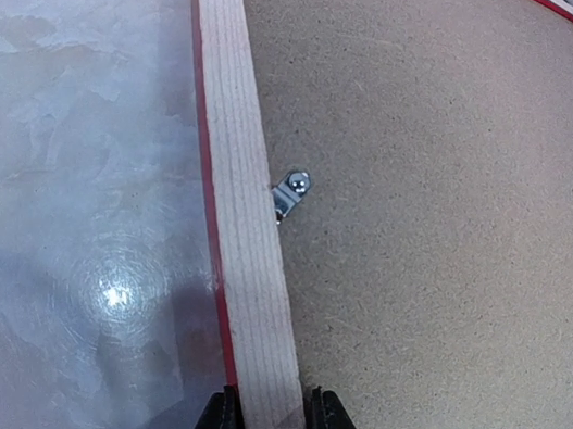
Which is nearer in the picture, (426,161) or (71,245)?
(71,245)

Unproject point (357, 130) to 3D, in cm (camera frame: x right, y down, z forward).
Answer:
(2.6, -3.1, 13.7)

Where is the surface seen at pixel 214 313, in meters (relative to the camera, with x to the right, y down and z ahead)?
(-0.020, 0.028, 0.106)

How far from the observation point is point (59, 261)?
9.6 centimetres

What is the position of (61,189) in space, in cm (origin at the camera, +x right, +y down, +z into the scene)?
(-6.7, -0.8, 10.2)

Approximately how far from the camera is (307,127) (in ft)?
0.43

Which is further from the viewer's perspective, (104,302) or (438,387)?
(438,387)

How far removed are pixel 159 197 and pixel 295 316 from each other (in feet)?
0.18

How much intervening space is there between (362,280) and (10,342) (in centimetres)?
11.0

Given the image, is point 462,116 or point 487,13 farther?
point 487,13

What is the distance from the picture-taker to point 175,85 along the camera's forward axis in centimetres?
12.2

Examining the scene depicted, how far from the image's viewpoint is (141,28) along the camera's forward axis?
0.411 feet

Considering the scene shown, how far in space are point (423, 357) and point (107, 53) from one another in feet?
0.50

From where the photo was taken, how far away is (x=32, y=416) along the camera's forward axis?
0.08 metres

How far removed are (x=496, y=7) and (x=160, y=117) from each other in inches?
8.85

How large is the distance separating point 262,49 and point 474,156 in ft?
0.33

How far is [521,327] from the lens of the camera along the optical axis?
0.443 ft

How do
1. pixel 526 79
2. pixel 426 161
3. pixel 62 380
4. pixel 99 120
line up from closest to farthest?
pixel 62 380 → pixel 99 120 → pixel 426 161 → pixel 526 79

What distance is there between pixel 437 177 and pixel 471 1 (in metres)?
0.14

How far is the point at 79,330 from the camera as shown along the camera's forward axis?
0.304ft

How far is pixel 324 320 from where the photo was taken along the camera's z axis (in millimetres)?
114

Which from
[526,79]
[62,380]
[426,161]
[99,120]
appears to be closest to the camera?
[62,380]

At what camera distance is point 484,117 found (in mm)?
162
